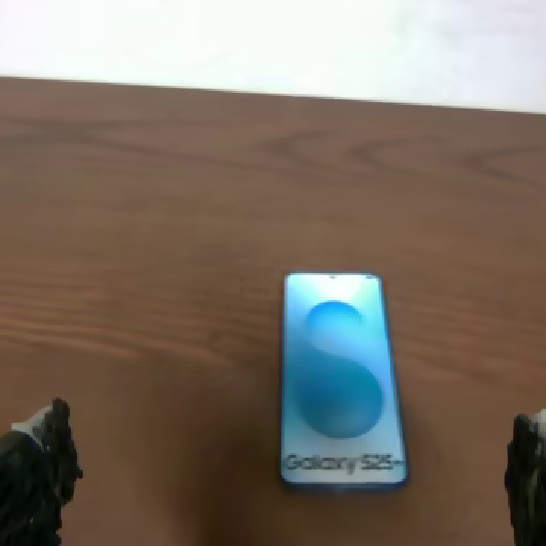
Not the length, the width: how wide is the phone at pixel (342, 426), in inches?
2.9 in
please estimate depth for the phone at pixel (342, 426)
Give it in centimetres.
29.6 cm
